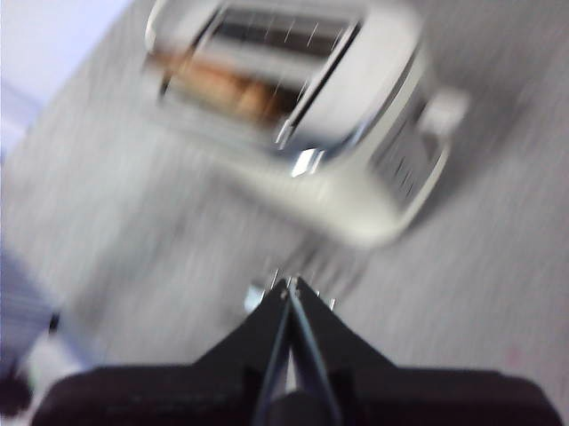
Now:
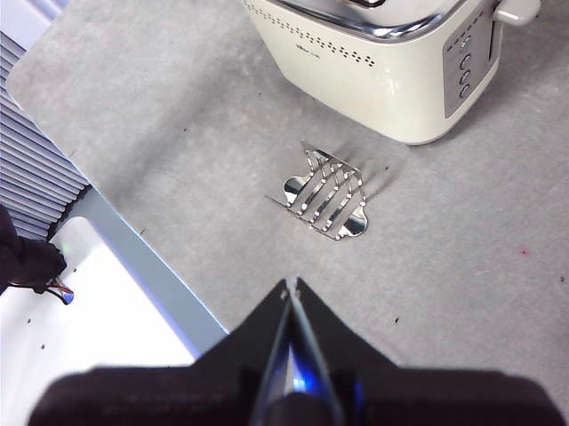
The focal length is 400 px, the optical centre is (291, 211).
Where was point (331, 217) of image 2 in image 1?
hidden
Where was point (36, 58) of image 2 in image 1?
[8, 172]
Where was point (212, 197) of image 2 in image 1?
[174, 313]
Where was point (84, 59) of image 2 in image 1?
[49, 170]
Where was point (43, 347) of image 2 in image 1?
out of view
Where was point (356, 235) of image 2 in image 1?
hidden
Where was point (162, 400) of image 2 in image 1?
on the gripper
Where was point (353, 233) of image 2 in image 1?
hidden
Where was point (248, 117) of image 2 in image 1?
[207, 220]
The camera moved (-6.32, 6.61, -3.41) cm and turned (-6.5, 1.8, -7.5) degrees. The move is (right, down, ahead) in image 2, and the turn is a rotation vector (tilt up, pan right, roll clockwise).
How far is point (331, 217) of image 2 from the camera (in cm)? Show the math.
Same point in image 1: hidden, so can't triangulate
Depth ≈ 45.0 cm
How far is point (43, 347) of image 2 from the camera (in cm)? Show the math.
Same point in image 1: out of view, so can't triangulate
Depth ≈ 53.2 cm
